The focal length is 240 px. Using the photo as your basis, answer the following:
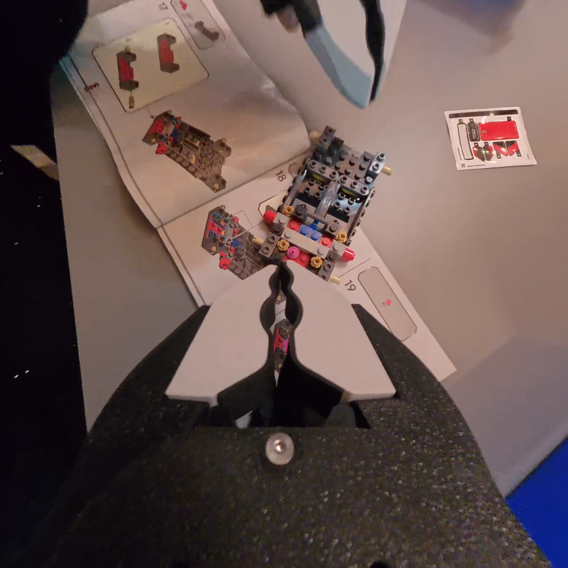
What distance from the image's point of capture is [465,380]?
0.16m

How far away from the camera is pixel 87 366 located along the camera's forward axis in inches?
6.02

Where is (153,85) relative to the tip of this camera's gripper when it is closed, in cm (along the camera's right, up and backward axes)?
(-10.1, 14.5, -4.1)

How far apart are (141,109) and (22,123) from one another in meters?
0.08

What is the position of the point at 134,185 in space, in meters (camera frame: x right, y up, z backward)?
(-0.098, 0.064, -0.155)

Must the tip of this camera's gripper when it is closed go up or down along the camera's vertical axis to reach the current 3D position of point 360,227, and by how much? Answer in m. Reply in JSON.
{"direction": "up", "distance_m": 0.032}

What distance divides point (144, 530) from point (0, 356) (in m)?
0.18

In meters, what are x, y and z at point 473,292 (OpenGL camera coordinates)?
(0.138, -0.006, -0.174)

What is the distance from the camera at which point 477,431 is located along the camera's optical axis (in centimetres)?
15.9

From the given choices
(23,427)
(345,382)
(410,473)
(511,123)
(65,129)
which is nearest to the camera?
(410,473)

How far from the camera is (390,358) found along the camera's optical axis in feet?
0.24

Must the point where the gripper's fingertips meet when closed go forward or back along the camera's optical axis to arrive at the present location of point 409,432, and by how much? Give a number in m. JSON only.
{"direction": "back", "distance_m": 0.088}

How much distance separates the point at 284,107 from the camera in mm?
186

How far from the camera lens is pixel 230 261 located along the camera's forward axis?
16.7 centimetres

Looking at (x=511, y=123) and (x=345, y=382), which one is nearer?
(x=345, y=382)

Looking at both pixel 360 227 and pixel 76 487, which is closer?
pixel 76 487

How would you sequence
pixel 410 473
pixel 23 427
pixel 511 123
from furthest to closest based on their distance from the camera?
pixel 511 123
pixel 23 427
pixel 410 473

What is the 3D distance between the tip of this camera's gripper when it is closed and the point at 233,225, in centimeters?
5.4

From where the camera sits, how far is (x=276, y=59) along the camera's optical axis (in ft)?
0.64

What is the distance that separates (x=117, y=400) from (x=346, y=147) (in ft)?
0.64

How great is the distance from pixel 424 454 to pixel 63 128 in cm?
27.7

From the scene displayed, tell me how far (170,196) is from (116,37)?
154mm

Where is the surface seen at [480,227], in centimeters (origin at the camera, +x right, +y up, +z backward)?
(15.0, 4.3, -18.3)

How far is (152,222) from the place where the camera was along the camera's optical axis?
0.534ft

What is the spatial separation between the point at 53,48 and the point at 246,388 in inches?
10.67

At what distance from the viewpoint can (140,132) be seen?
17.4 centimetres

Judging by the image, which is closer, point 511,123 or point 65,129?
point 65,129
